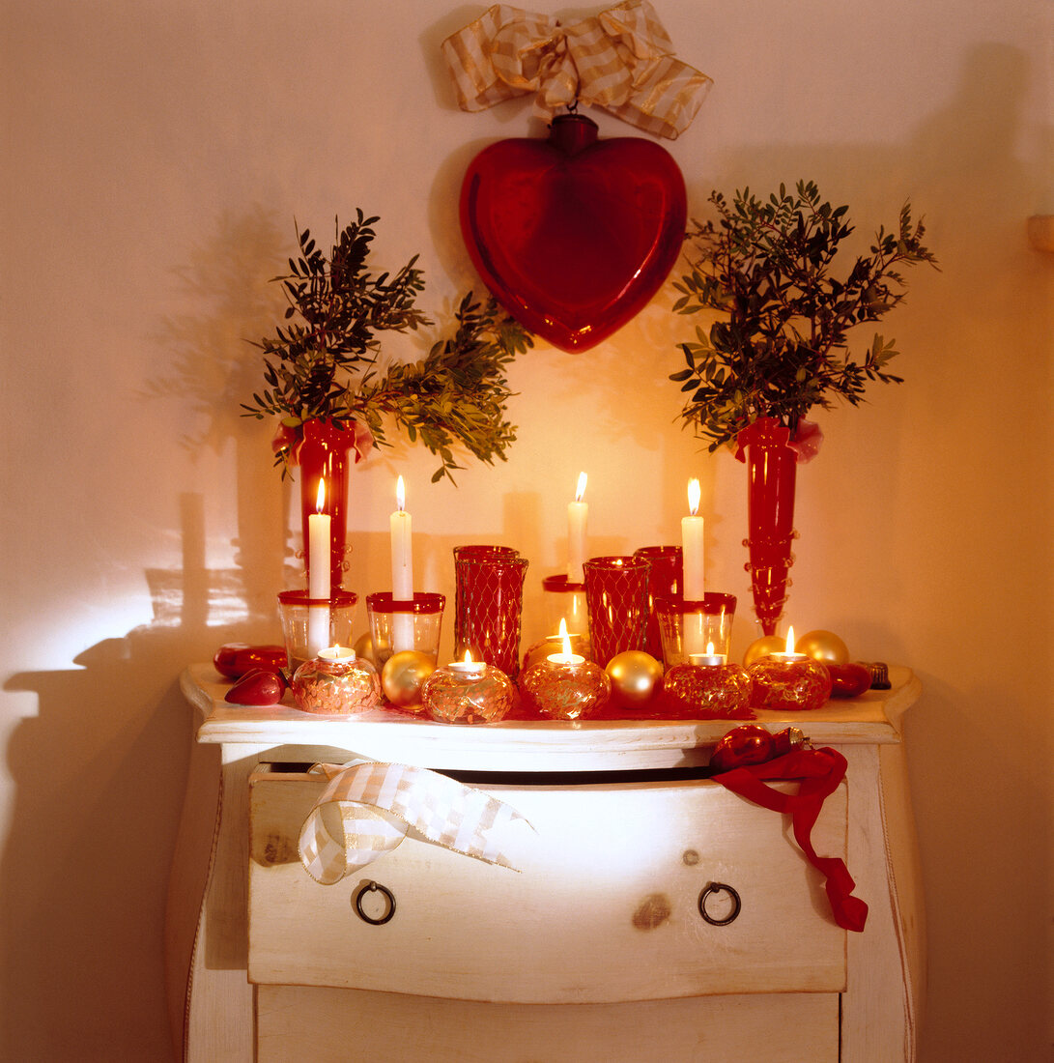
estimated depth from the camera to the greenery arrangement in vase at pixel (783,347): 161 centimeters
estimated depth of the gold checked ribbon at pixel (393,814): 128 centimeters
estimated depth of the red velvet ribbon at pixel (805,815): 131 centimeters
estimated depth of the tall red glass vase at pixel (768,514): 155 centimeters
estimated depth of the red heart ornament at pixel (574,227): 164 centimeters
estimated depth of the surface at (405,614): 150 centimeters
